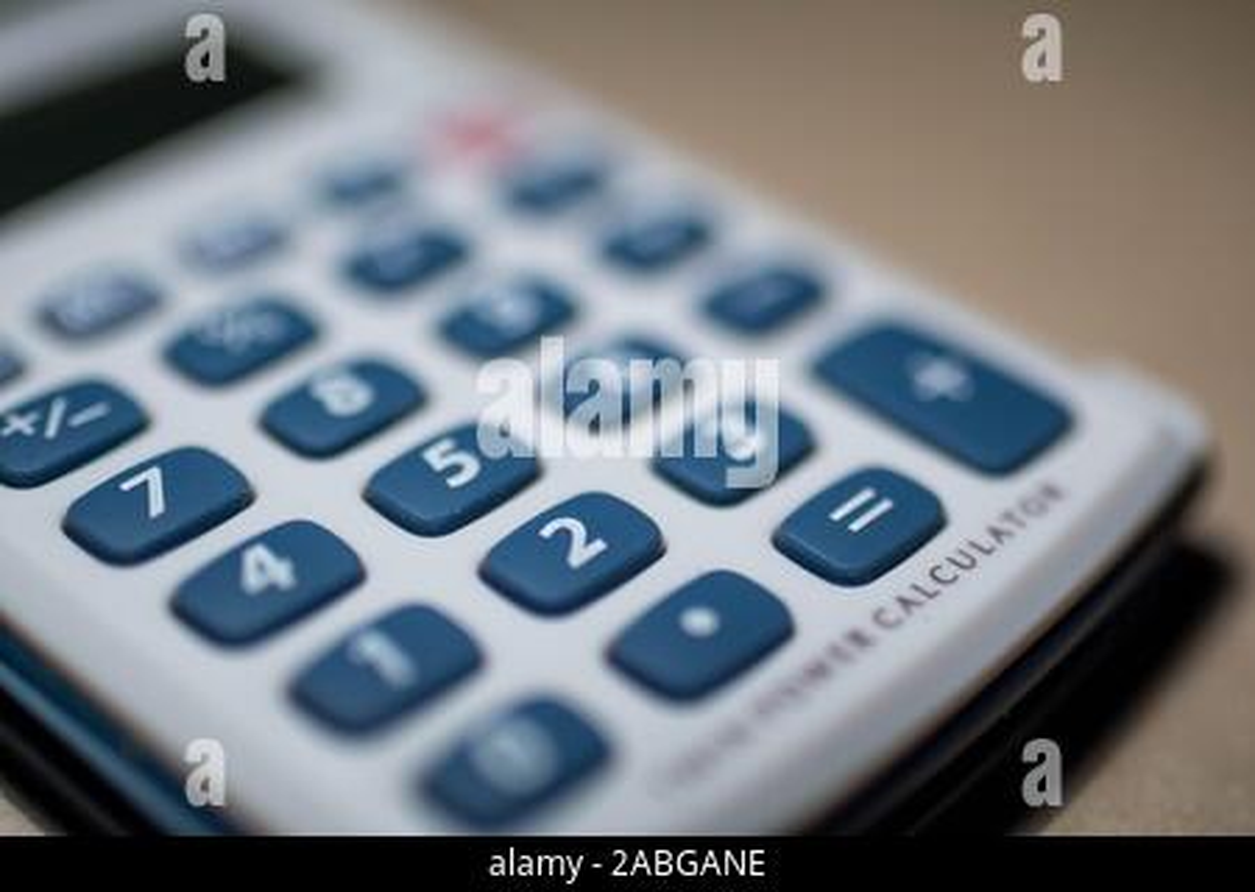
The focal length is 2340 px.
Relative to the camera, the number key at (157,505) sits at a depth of 0.139 metres.
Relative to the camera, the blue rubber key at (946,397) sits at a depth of 0.151 metres.
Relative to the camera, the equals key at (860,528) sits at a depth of 0.140 metres.
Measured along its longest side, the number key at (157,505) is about 0.011 metres.
